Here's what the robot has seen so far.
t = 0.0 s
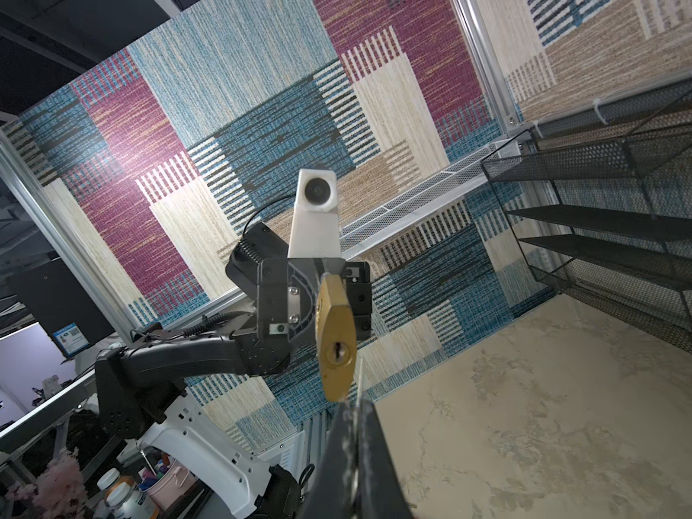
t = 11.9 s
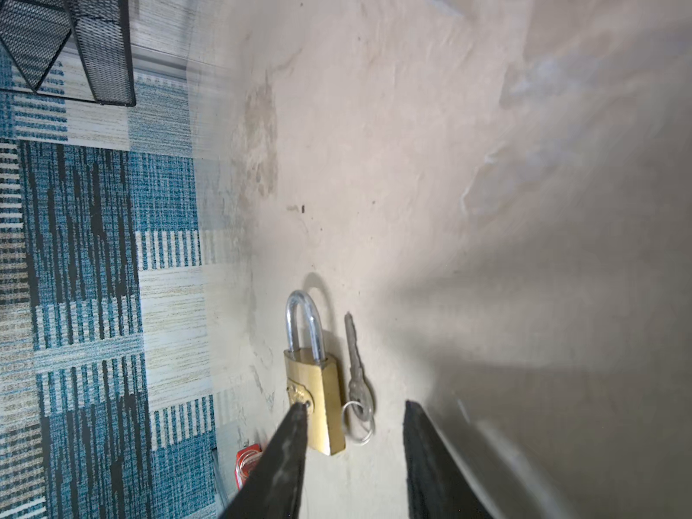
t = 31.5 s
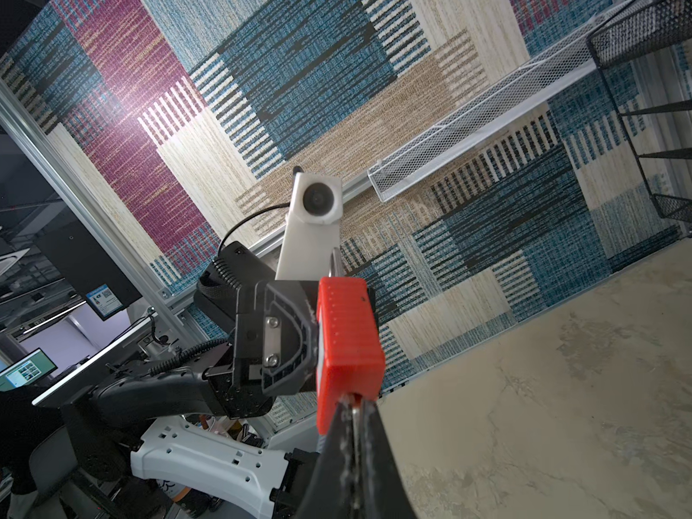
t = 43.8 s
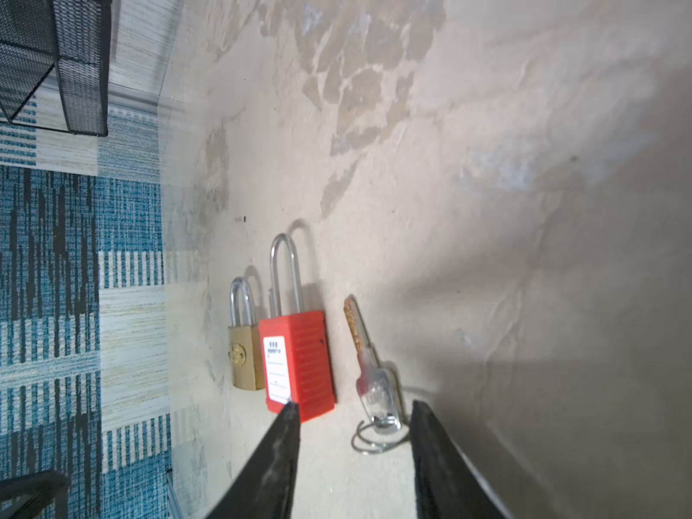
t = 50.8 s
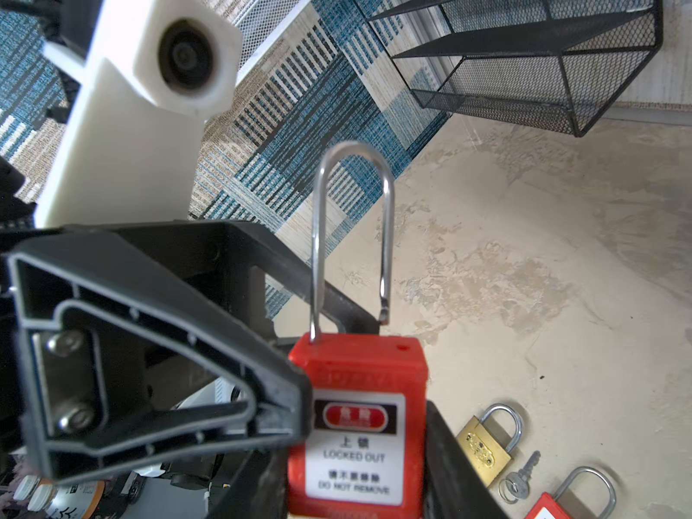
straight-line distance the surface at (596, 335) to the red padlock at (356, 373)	13.0 in
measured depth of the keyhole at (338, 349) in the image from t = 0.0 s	5.5 in
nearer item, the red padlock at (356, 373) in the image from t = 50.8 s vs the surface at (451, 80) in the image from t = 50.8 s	The red padlock at (356, 373) in the image from t = 50.8 s
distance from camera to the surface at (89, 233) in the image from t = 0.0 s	27.1 in
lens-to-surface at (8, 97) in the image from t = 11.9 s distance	18.9 in
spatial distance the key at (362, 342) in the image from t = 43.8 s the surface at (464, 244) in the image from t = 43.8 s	2.4 in
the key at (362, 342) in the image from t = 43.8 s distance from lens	5.0 in
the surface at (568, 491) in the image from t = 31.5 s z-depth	12.9 in
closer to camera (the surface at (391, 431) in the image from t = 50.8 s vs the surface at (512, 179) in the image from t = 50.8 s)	The surface at (391, 431) in the image from t = 50.8 s
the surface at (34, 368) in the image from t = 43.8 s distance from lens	20.7 in
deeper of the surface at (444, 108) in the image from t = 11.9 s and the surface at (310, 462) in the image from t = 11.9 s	The surface at (310, 462) in the image from t = 11.9 s
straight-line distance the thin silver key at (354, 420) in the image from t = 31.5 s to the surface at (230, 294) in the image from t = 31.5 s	8.0 in
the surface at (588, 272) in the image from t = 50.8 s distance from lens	12.5 in
